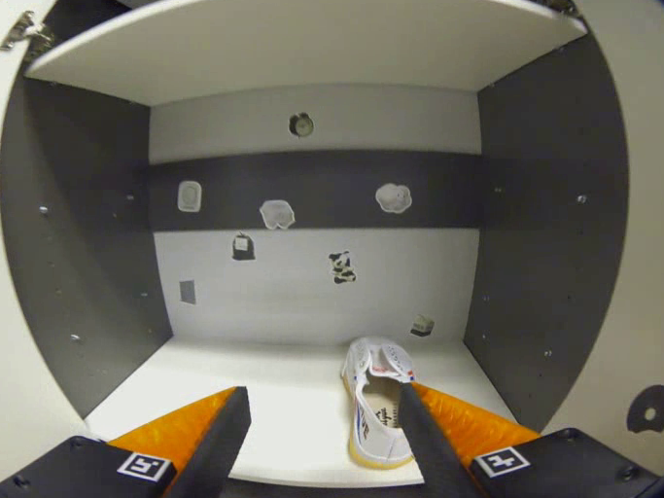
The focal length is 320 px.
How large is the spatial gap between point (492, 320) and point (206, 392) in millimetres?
388

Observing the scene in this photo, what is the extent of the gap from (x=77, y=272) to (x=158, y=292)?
19.7 centimetres

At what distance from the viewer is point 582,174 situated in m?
0.186

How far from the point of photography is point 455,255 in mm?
432

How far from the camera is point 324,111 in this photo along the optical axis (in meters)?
0.404

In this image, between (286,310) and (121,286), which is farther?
(286,310)

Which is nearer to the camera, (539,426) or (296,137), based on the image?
(539,426)

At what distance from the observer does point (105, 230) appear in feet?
1.061

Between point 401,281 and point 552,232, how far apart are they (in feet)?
0.795

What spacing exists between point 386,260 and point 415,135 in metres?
0.206

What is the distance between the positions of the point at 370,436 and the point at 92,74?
20.55 inches

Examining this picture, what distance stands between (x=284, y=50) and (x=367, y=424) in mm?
437

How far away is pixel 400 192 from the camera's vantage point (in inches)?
16.52

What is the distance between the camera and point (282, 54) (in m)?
0.280

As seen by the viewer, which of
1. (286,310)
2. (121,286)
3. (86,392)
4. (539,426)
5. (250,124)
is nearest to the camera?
(539,426)

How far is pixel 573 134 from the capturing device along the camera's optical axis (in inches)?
7.40

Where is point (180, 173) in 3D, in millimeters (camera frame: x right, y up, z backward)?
(-234, 134, -431)

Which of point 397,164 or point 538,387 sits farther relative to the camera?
point 397,164

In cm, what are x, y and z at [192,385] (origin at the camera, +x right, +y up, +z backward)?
(-18.5, -20.8, -35.2)

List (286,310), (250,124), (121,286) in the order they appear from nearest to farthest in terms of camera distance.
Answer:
(121,286) < (250,124) < (286,310)

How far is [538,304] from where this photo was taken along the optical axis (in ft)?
0.854

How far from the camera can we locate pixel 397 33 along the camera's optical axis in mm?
225

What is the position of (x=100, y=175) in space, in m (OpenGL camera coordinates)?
(-0.293, 0.107, -0.306)
